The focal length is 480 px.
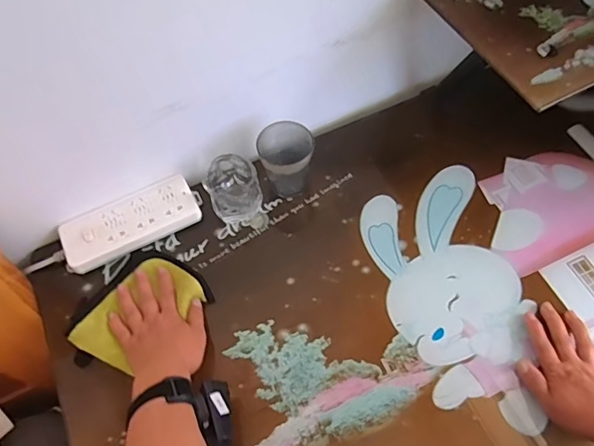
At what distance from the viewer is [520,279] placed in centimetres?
64.8

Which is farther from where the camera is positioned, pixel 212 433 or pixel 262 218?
pixel 262 218

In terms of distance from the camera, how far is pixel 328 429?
567 millimetres

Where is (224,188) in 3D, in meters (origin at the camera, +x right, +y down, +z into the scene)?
(-0.108, -0.052, 0.718)

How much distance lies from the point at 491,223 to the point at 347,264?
0.718 ft

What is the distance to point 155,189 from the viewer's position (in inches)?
27.34

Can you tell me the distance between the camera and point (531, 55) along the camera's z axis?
0.56 meters

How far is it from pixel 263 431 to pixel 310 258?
228mm

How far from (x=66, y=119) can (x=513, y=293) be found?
2.241ft

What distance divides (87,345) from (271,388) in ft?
0.77

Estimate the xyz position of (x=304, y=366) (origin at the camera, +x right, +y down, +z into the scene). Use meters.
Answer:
(0.009, 0.178, 0.601)

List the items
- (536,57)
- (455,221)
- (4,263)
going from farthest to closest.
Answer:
(455,221), (4,263), (536,57)

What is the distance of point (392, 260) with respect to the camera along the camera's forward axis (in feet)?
2.19

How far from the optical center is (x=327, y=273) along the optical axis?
25.89 inches

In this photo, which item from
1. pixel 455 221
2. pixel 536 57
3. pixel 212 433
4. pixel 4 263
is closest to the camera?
pixel 212 433

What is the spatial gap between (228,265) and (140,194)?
0.543 feet

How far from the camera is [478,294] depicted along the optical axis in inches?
25.20

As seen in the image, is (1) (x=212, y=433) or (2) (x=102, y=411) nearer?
(1) (x=212, y=433)

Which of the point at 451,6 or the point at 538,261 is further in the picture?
the point at 538,261

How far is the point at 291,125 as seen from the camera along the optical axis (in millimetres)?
674

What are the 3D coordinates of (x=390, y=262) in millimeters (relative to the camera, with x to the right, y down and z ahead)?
(129, 54, 666)

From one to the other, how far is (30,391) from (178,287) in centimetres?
34.9

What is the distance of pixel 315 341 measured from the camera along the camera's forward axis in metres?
0.61
